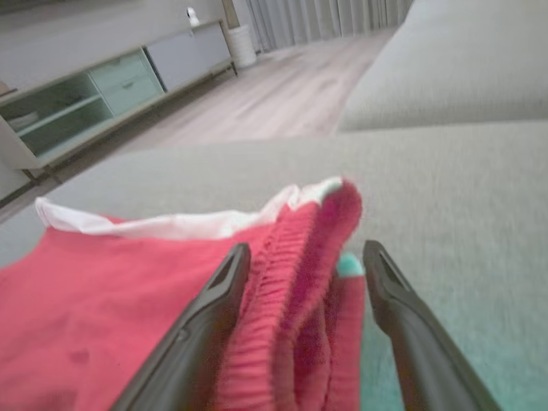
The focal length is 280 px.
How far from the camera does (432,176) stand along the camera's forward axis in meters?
0.19

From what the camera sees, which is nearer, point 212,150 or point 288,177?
point 288,177

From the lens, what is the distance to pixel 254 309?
0.289 ft

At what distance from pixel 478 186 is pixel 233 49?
3228 mm

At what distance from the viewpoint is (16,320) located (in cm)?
18.8

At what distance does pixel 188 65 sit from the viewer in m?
2.41

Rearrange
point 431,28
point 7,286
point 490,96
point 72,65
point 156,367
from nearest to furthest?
point 156,367
point 7,286
point 490,96
point 431,28
point 72,65

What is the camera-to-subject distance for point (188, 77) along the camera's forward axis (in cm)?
241.9

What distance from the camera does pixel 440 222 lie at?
152 millimetres

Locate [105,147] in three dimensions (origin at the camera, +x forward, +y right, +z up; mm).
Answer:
(2136, -1186, 405)

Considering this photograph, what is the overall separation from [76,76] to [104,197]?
75.82 inches

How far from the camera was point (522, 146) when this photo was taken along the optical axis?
0.20 meters

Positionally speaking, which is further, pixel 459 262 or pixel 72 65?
pixel 72 65

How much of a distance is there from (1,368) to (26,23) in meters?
2.46

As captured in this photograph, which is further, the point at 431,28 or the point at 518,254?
the point at 431,28

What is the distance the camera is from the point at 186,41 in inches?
93.87

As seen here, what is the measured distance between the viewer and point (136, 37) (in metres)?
2.42

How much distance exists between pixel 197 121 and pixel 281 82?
71.9 centimetres

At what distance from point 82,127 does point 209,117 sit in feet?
2.58

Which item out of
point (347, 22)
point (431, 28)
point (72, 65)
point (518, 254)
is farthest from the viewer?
point (347, 22)

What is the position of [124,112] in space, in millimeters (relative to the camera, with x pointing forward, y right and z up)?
(2011, -984, 611)

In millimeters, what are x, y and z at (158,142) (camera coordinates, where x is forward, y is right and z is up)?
(1874, -717, 390)

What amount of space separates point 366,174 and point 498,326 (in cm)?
14.0
